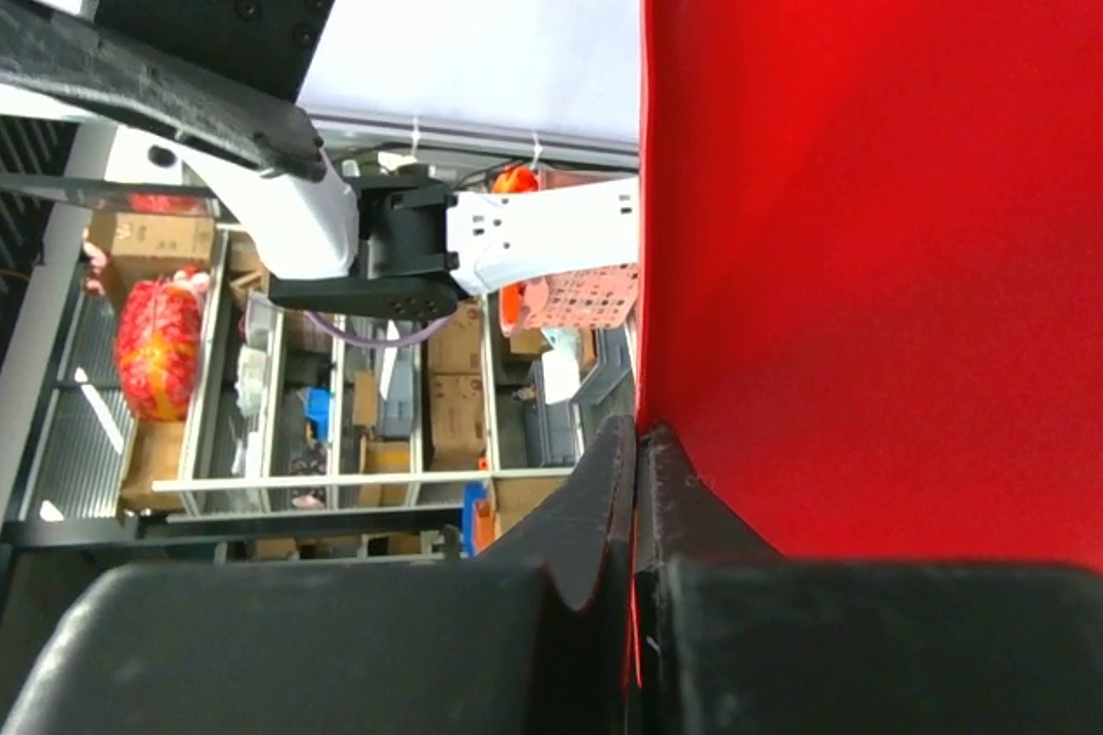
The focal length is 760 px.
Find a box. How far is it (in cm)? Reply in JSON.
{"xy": [457, 396], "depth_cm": 447.9}
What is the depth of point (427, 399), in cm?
439.8
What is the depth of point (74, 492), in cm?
370.3
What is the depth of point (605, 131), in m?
0.88
